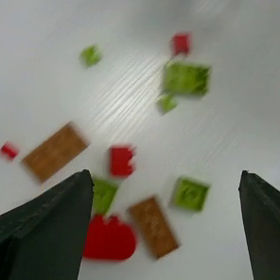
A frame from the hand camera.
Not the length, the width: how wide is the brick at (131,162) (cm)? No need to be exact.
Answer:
Roughly 2 centimeters
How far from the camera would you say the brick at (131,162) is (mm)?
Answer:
Roughly 402 millimeters
